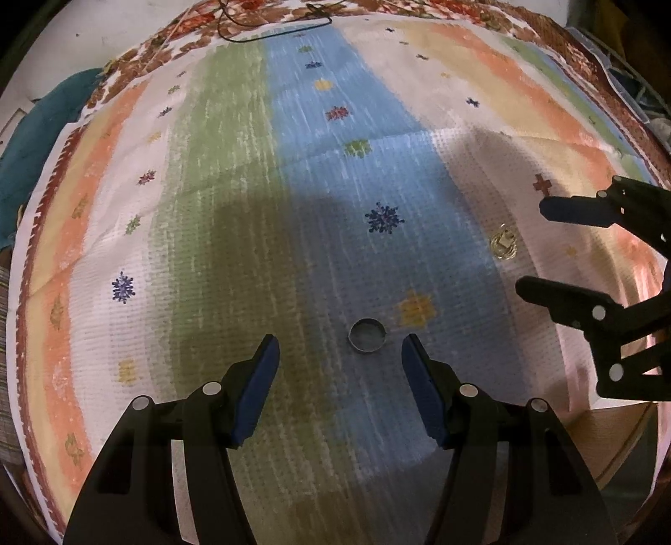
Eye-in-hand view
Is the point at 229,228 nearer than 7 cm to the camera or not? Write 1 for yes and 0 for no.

0

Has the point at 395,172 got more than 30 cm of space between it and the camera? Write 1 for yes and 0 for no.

0

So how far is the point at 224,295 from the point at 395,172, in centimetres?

Around 13 cm, point to point.

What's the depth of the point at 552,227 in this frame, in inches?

Depth: 6 in.

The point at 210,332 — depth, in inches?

Looks like 5 in.

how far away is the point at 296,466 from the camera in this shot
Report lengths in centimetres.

It's about 10 cm away.

